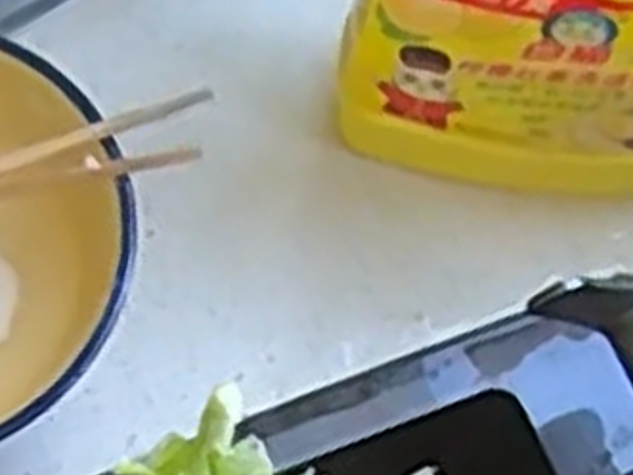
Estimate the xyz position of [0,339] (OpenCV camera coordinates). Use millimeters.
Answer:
(-116, 38, 520)

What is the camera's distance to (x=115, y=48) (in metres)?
0.61

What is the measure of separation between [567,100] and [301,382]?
0.477ft

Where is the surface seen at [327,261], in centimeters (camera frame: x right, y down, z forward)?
(0.5, 1.0, 58.2)

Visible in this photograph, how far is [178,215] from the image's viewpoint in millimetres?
579

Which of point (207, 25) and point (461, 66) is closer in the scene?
point (461, 66)

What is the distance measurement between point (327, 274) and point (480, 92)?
0.327ft

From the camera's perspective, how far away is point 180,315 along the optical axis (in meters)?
0.56

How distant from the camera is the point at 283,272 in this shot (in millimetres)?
576

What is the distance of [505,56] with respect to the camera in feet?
1.66

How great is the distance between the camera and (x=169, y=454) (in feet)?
1.39

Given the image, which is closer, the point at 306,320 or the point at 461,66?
the point at 461,66

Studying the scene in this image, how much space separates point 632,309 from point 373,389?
0.375 feet

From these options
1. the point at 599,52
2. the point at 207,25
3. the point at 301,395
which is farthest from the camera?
the point at 207,25

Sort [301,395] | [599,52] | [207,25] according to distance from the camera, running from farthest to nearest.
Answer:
1. [207,25]
2. [301,395]
3. [599,52]

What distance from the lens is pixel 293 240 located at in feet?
1.91

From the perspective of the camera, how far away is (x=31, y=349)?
1.725ft

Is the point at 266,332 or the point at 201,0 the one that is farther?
the point at 201,0

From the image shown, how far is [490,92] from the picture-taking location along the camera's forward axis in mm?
528

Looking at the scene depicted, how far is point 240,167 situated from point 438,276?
0.303 feet

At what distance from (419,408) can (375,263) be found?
63 millimetres

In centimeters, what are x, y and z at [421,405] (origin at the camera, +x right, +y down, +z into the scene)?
(4.0, 6.5, 56.1)
